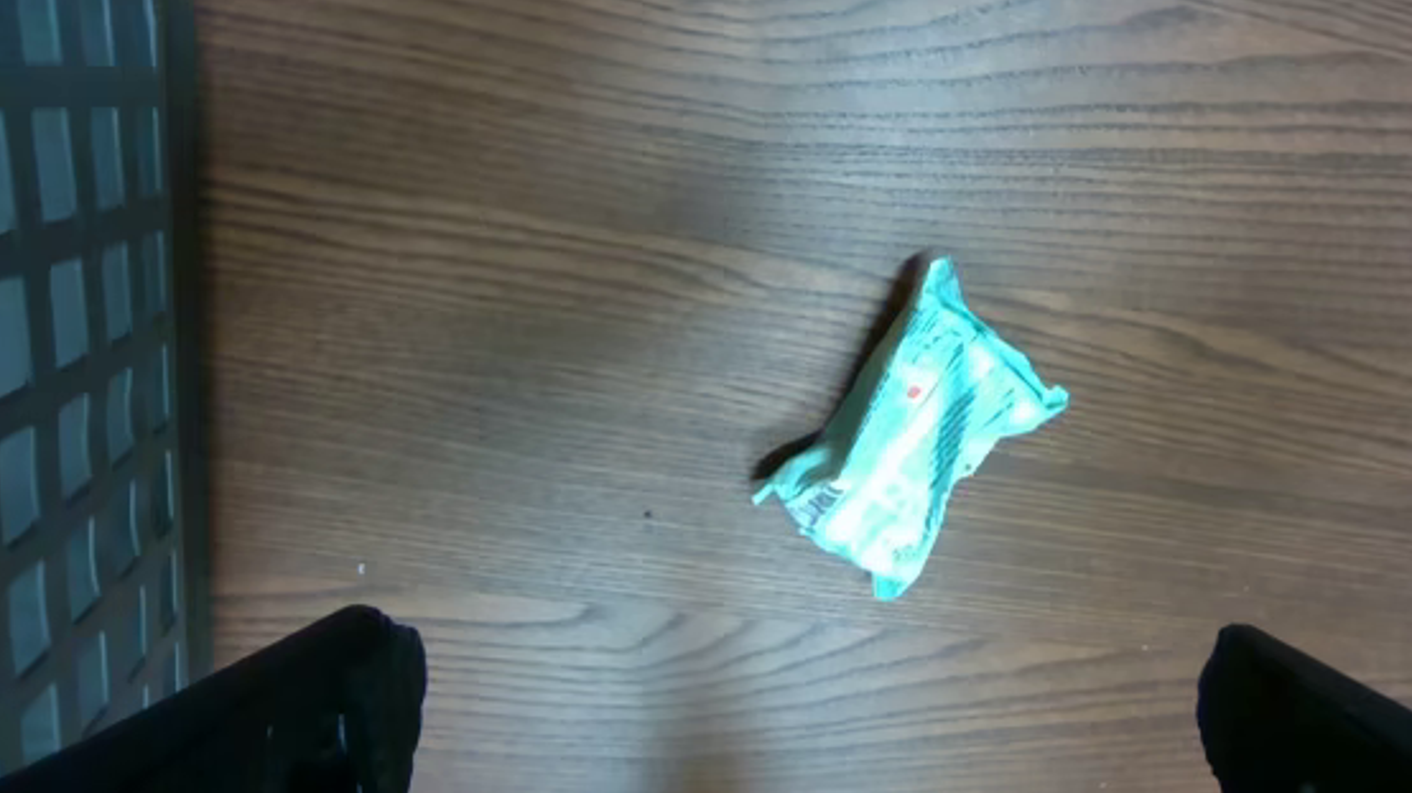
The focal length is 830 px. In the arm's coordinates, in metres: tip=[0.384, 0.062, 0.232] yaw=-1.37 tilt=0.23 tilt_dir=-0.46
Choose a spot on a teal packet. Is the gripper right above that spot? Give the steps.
Teal packet: pixel (949, 391)
Where the gripper would land: (718, 286)
Offset right in the picture ≈ 0.085 m
Offset up in the picture ≈ -0.036 m
Picture right, in the arm's axes = (cos(yaw), sin(yaw)) = (cos(-1.37), sin(-1.37)) = (0.199, -0.980)
Picture up, in the arm's axes = (-sin(yaw), cos(yaw)) = (0.980, 0.199)
Move = offset right · picture right + offset up · picture up = 0.085 · (0.199, -0.980) + (-0.036) · (0.980, 0.199) = (-0.018, -0.090) m
Goal = tip + move = (0.384, 0.062) + (-0.018, -0.090) = (0.366, -0.028) m
Length of the move = √((-0.018)² + (-0.090)²) = 0.092 m
Lined up (within 0.02 m)? 0.092 ≥ 0.02, so no
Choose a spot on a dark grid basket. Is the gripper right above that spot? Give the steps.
Dark grid basket: pixel (100, 641)
Where the gripper would land: (718, 286)
Offset right in the picture ≈ -0.182 m
Offset up in the picture ≈ -0.084 m
Picture right, in the arm's axes = (cos(yaw), sin(yaw)) = (cos(-1.37), sin(-1.37)) = (0.199, -0.980)
Picture up, in the arm's axes = (-sin(yaw), cos(yaw)) = (0.980, 0.199)
Move = offset right · picture right + offset up · picture up = -0.182 · (0.199, -0.980) + (-0.084) · (0.980, 0.199) = (-0.119, 0.162) m
Goal = tip + move = (0.384, 0.062) + (-0.119, 0.162) = (0.265, 0.224) m
Length of the move = √((-0.119)² + 0.162²) = 0.201 m
Lined up (within 0.02 m)? 0.201 ≥ 0.02, so no
